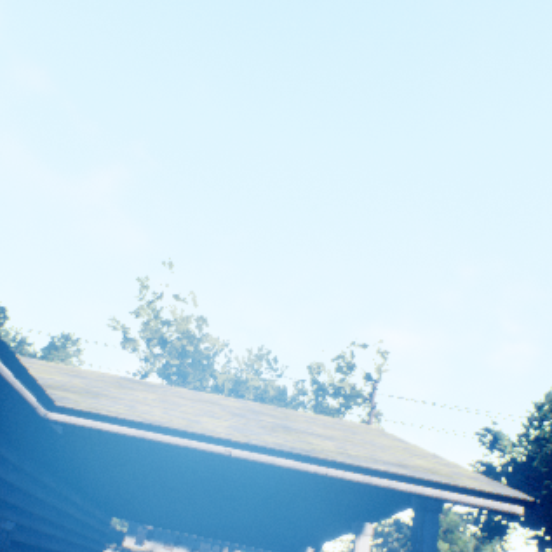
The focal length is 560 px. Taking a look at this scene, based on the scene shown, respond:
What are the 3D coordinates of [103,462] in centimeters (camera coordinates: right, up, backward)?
(-227, -249, -686)

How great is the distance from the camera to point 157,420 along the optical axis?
5.00 metres

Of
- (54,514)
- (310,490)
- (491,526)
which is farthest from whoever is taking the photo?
(491,526)

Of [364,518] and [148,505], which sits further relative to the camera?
[148,505]

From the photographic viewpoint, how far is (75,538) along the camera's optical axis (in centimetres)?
1054

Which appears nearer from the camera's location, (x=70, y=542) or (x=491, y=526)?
(x=70, y=542)

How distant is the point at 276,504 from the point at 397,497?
90.8 inches

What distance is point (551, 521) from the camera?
61647mm

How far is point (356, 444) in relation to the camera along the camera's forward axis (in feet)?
21.2

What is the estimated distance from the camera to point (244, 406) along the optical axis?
9.32 metres

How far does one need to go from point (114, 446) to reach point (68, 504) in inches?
198

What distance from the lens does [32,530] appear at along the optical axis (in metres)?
8.02

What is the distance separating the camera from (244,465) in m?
5.58

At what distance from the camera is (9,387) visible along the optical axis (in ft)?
13.3

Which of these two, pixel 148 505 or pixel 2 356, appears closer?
pixel 2 356

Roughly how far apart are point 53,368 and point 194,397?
104 inches

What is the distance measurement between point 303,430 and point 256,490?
0.96 m

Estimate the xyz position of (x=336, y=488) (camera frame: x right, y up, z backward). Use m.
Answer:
(0.66, -2.33, -5.75)

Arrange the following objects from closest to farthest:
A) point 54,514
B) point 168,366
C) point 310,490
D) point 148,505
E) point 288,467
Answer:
point 288,467, point 310,490, point 54,514, point 148,505, point 168,366

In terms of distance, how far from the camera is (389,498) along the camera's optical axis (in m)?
5.75

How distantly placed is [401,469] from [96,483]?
19.1 ft

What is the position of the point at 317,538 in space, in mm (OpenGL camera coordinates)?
(798, -5031, -9915)

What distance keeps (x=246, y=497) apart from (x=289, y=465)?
292 centimetres
